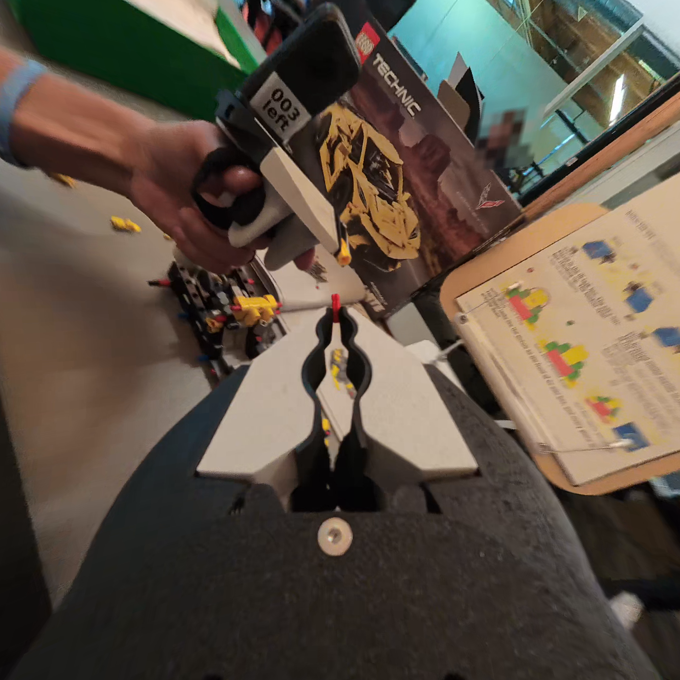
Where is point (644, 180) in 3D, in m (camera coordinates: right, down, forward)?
(2.830, -1.486, 2.652)

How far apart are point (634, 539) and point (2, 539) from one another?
14.734 feet

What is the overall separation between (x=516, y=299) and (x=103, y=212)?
19.77 inches

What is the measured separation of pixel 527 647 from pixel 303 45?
283 mm

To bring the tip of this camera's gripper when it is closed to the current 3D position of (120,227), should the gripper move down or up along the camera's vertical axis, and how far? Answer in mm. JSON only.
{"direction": "up", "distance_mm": 97}

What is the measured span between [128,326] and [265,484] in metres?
0.251

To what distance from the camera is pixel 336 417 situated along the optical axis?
34.3 cm

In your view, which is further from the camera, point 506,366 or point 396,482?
point 506,366

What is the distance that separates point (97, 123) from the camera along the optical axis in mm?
204

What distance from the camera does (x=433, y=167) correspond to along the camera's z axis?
40.6cm

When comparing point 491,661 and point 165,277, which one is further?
point 165,277

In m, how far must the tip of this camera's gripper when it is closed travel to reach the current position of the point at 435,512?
0.108

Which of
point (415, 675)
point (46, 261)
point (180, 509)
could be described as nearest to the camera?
point (415, 675)

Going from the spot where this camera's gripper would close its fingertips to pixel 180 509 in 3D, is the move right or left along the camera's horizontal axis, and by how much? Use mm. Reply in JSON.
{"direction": "left", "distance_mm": 31}

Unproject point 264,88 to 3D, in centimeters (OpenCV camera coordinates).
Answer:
(-5.4, -18.1, 20.6)

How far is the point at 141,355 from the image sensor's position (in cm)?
24.2

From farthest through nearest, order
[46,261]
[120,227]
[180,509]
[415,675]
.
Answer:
[120,227]
[46,261]
[180,509]
[415,675]

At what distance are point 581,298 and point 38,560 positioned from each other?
0.554 metres

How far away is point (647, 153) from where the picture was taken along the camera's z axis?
254.5 centimetres

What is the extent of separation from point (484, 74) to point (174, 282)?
4663 mm

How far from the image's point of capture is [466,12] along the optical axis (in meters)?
3.355

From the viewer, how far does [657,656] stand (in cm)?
217.5

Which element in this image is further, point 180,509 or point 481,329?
point 481,329

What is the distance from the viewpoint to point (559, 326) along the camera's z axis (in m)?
0.379

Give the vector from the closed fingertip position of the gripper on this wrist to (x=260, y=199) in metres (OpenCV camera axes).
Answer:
(-0.045, -0.065, 0.010)

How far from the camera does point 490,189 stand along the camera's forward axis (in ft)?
1.219

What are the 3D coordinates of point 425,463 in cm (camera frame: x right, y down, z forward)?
(1.9, 2.8, 6.5)
